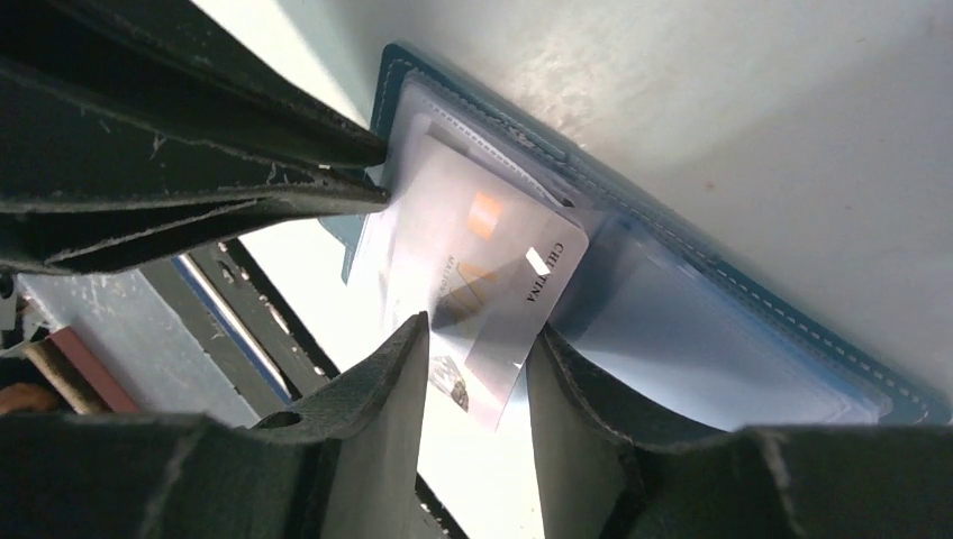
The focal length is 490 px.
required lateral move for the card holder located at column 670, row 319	right
